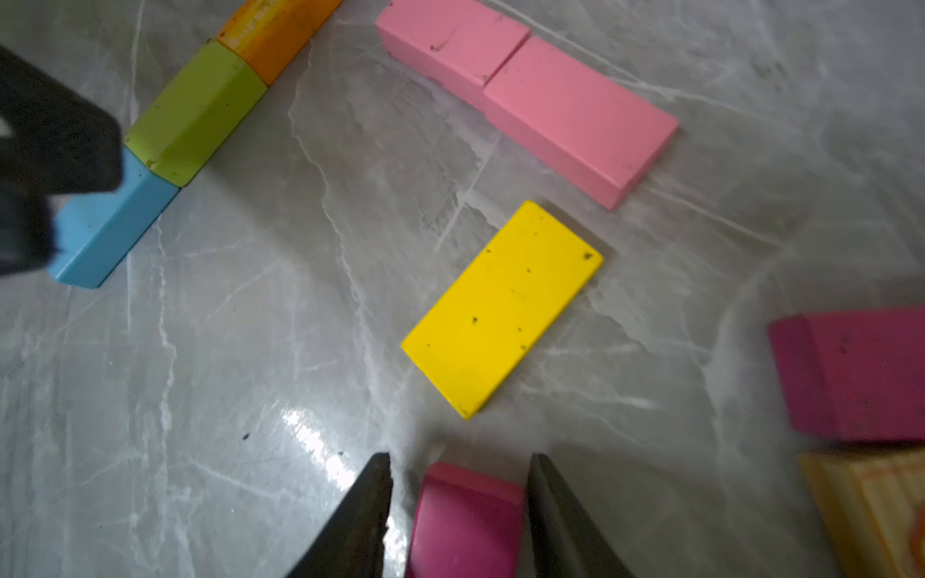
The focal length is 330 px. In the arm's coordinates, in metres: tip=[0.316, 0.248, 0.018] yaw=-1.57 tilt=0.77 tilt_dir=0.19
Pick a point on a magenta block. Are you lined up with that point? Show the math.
Magenta block: pixel (469, 520)
Going straight down, the gripper lands at: (461, 473)
Gap right in the picture ≈ 0.004 m
Gap up in the picture ≈ -0.008 m
Picture right, in the arm's axes = (cos(yaw), sin(yaw)) = (cos(-1.57), sin(-1.57)) = (0.001, -1.000)
Picture up, in the arm's axes = (-sin(yaw), cos(yaw)) = (1.000, 0.001)
Move = gap right × picture right + gap up × picture up = 0.004 × (0.001, -1.000) + (-0.008) × (1.000, 0.001) = (-0.008, -0.004) m
Goal = tip + move = (0.316, 0.248) + (-0.008, -0.004) = (0.308, 0.244) m
Distance to move = √((-0.008)² + (-0.004)²) = 0.009 m
Lined up (within 0.02 m)? 0.009 < 0.02, so yes
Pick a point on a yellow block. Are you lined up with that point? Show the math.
Yellow block: pixel (501, 309)
Going straight down, the gripper lands at: (461, 473)
Gap right in the picture ≈ 0.014 m
Gap up in the picture ≈ 0.044 m
Picture right, in the arm's axes = (cos(yaw), sin(yaw)) = (cos(-1.57), sin(-1.57)) = (0.001, -1.000)
Picture up, in the arm's axes = (-sin(yaw), cos(yaw)) = (1.000, 0.001)
Move = gap right × picture right + gap up × picture up = 0.014 × (0.001, -1.000) + 0.044 × (1.000, 0.001) = (0.044, -0.014) m
Goal = tip + move = (0.316, 0.248) + (0.044, -0.014) = (0.360, 0.234) m
Distance to move = √(0.044² + (-0.014)²) = 0.046 m
Lined up (within 0.02 m)? 0.046 ≥ 0.02, so no
